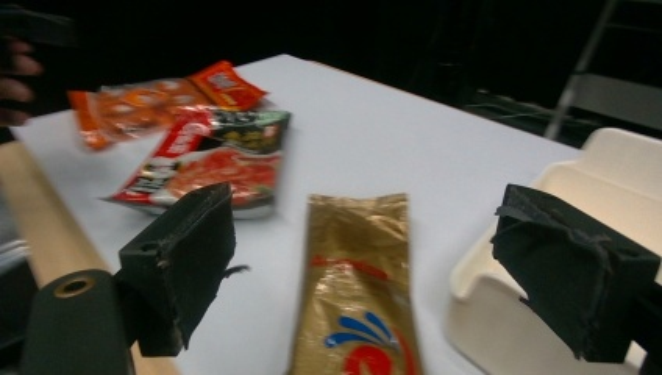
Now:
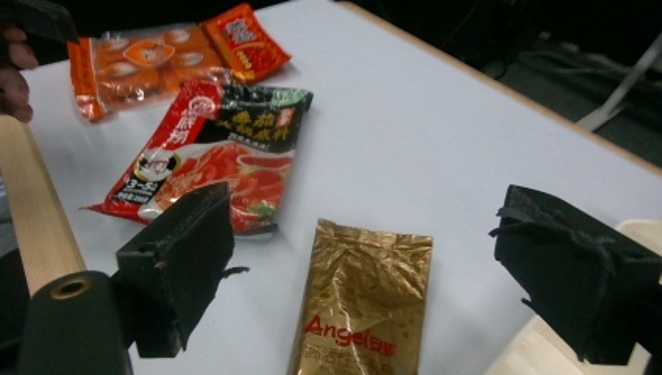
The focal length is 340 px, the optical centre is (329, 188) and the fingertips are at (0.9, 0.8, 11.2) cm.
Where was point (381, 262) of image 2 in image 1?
[366, 218]
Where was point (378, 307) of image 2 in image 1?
[369, 247]
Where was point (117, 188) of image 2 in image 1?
[127, 184]
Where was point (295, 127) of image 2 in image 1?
[280, 137]
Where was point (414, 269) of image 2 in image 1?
[395, 219]
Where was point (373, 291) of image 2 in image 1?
[363, 237]
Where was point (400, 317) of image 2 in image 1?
[390, 253]
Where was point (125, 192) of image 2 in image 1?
[135, 186]
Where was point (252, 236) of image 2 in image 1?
[251, 210]
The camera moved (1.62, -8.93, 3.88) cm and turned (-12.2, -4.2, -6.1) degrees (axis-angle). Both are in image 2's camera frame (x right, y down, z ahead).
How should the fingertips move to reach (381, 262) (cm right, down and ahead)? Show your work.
Match in image 1: (366, 218)
Lens distortion: small
Without the rotation = (366, 218) rotated by (12.2, 4.2, 6.1) degrees = (392, 151)
Disparity in y = 151 - 262 = -111 px
Pixels from centre = 151 - 188 = -37 px
Depth = (focal length · move down - pixels from centre · move ahead) / disparity = (340 · (-8.93) - (-37) · 3.88) / (-111) = (-3036.2 - (-143.56)) / (-111) = -2892.64 / (-111) = 26.1 cm
Right of the camera = (x - centre x) · depth / focal length = (381 - 329) · 26.1 / 340 = 4.0 cm
Down from the camera = (y - centre y) · depth / focal length = (262 - 188) · 26.1 / 340 = 5.7 cm
Offset = (right, down, depth) - fingertips = (4.0, 5.7, 26.1) - (0.9, 0.8, 11.2) = (3.1, 4.9, 14.9) cm
Is that point where the fingertips would close? no
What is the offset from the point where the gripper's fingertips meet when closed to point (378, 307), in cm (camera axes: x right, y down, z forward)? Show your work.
Match in image 1: (369, 247)
Lens distortion: small
Without the rotation = (369, 247) rotated by (12.2, 4.2, 6.1) degrees = (391, 180)
Disparity in y = 180 - 307 = -127 px
Pixels from centre = 180 - 188 = -8 px
Depth = (focal length · move down - pixels from centre · move ahead) / disparity = (340 · (-8.93) - (-8) · 3.88) / (-127) = (-3036.2 - (-31.04)) / (-127) = -3005.16 / (-127) = 23.7 cm
Right of the camera = (x - centre x) · depth / focal length = (378 - 329) · 23.7 / 340 = 3.4 cm
Down from the camera = (y - centre y) · depth / focal length = (307 - 188) · 23.7 / 340 = 8.3 cm
Offset = (right, down, depth) - fingertips = (3.4, 8.3, 23.7) - (0.9, 0.8, 11.2) = (2.5, 7.5, 12.5) cm
Is that point where the fingertips would close? no
